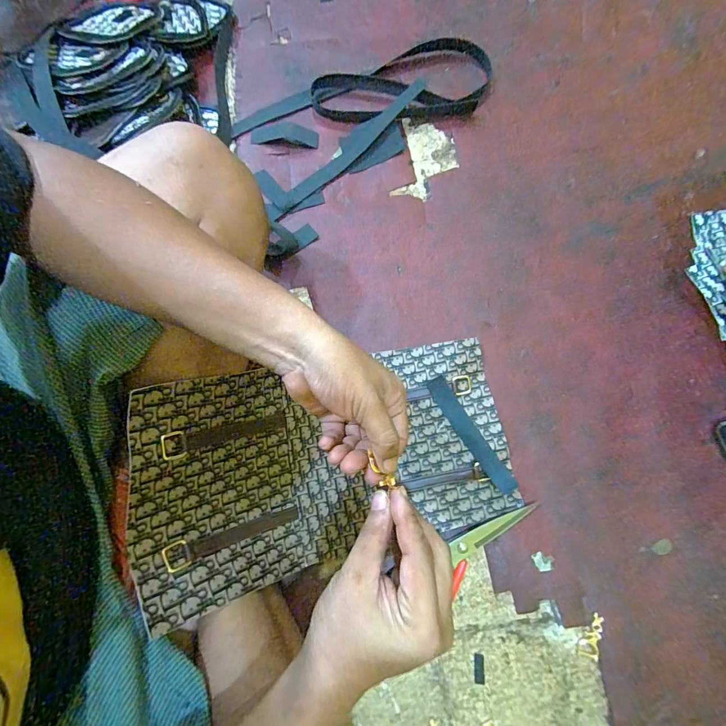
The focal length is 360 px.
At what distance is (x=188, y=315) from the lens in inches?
10.74

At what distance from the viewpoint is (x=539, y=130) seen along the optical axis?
0.569 meters

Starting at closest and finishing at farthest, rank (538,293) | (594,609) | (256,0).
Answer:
(594,609) → (538,293) → (256,0)

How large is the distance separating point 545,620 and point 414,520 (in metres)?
0.295

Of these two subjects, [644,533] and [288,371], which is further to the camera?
[644,533]

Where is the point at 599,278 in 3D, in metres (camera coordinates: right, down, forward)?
(0.331, -0.119, 0.508)

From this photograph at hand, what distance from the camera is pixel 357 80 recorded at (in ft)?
1.946

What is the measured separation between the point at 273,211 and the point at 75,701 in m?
0.546

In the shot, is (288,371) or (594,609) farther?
(594,609)

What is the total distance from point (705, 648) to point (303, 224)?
70.8cm

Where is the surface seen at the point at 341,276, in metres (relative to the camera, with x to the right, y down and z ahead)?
(-0.031, -0.122, 0.513)

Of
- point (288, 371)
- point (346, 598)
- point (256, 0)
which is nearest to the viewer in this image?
point (346, 598)

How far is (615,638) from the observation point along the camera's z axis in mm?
401

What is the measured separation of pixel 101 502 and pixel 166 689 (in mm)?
159

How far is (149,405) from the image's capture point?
0.308 m

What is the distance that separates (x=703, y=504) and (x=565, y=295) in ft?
0.989

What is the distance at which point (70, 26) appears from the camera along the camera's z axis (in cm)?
57.6

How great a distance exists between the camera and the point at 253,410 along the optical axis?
39.9 centimetres

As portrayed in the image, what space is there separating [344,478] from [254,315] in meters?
0.250

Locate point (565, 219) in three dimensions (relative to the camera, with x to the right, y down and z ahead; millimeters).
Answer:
(298, -211, 534)

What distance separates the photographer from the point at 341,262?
1.704ft

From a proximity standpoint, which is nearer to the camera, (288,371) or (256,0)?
(288,371)

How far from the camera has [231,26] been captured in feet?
2.099
